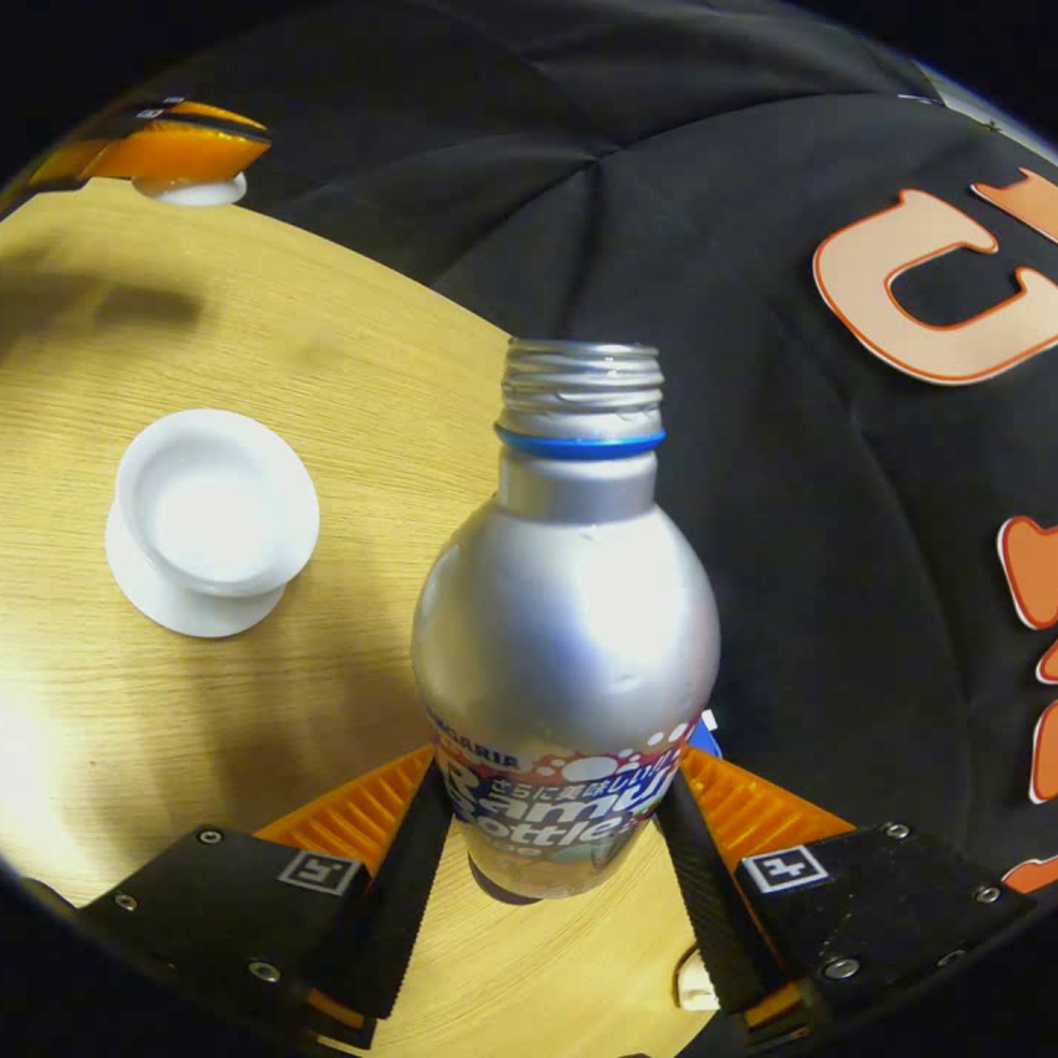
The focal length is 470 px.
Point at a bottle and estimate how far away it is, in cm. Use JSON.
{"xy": [566, 622], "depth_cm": 7.3}
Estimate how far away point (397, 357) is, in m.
0.338
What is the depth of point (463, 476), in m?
0.331
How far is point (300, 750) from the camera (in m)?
0.158
